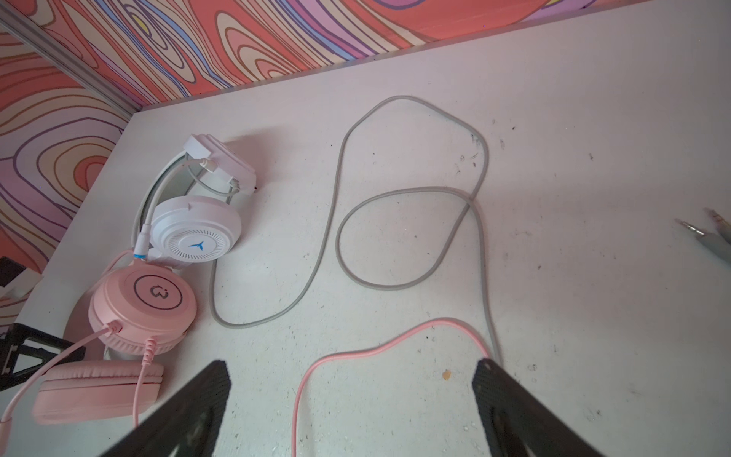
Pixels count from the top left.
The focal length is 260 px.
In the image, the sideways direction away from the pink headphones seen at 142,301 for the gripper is right.
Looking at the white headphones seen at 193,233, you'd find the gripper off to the right in this shot.
